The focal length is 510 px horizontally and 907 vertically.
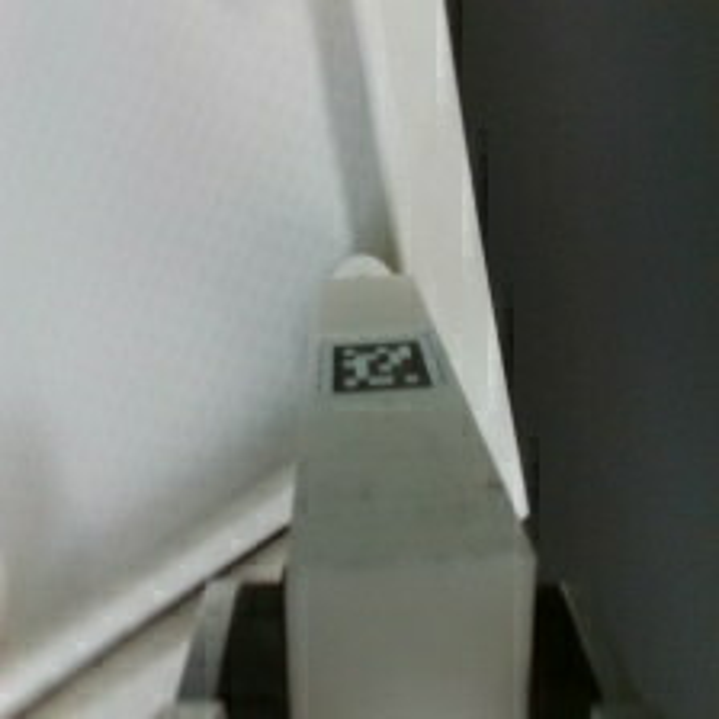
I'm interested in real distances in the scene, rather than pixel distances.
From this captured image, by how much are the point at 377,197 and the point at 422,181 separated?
0.088 ft

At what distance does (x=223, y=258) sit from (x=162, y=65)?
0.148 ft

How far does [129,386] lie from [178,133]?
0.188ft

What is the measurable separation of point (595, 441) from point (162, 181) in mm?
183

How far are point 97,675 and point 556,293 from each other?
190mm

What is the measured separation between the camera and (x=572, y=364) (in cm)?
20.9

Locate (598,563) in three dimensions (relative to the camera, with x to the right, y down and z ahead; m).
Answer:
(0.099, 0.050, 0.215)

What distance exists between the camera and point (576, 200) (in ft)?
0.68

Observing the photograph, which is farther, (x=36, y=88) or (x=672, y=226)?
(x=672, y=226)

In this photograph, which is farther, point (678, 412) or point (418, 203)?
point (678, 412)

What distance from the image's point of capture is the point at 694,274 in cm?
21.1

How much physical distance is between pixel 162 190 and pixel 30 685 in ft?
0.36

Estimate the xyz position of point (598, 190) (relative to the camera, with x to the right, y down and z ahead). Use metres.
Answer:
(0.095, -0.037, 0.206)

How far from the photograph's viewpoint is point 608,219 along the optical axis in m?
0.21

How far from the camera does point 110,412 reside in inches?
7.67

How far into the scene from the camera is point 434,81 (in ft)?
0.57

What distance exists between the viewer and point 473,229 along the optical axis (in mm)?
176

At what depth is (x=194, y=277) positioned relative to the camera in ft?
0.64

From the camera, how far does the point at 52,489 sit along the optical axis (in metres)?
0.20

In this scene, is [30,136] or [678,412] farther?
[678,412]

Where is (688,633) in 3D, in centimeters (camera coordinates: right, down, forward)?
(14.0, 6.8, 21.9)
